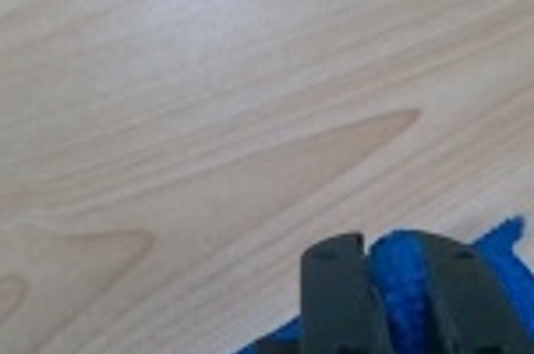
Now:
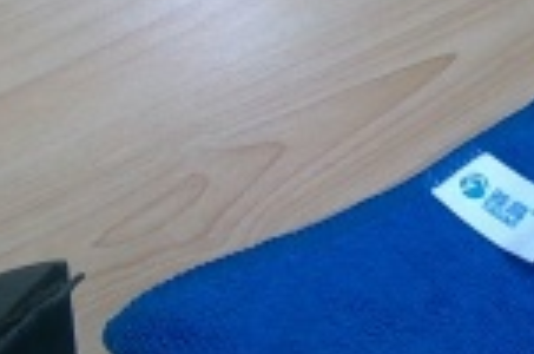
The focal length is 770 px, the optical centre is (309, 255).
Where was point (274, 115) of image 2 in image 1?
[147, 184]
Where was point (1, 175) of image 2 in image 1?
out of view
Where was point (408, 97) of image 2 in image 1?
[346, 171]
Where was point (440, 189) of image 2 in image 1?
hidden
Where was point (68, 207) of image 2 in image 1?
out of view
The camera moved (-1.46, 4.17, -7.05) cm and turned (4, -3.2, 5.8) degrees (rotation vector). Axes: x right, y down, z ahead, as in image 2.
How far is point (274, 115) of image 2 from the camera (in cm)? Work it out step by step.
Match in image 1: (147, 184)
Lens distortion: small
With the camera's turn undone = (147, 184) rotated by (-4, 3.2, -5.8) degrees = (188, 253)
Parallax in y = 253 - 115 = 138 px
Pixels from centre = 253 - 255 = -2 px
Depth = (focal length * move down - pixels from centre * move ahead) / parallax = (770 * 4.17 - (-2) * (-7.05)) / 138 = (3210.9 - 14.1) / 138 = 3196.8 / 138 = 23.2 cm
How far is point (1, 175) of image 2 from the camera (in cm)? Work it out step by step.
Match in image 1: out of view, so can't triangulate
Depth by eye ~ 21.0 cm
